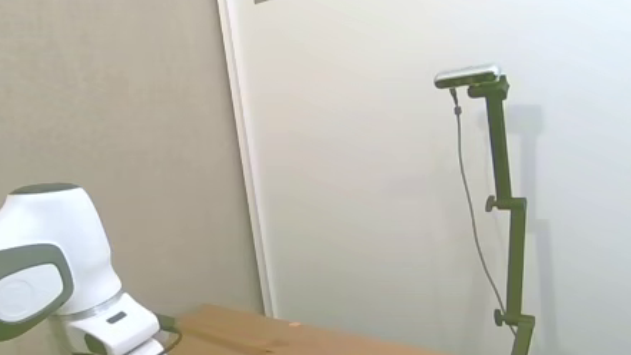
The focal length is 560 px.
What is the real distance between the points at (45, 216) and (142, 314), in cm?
14.4
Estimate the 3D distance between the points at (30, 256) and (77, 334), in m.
0.11
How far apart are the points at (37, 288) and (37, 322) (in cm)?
3.5
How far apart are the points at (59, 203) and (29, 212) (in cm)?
2.9
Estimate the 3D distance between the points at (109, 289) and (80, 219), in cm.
8.4
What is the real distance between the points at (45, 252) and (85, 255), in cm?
4.9
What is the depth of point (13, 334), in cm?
52.7
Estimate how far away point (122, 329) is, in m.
0.59
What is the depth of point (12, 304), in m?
0.52
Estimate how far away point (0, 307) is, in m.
0.51
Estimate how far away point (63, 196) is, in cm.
57.0
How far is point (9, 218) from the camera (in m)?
0.55
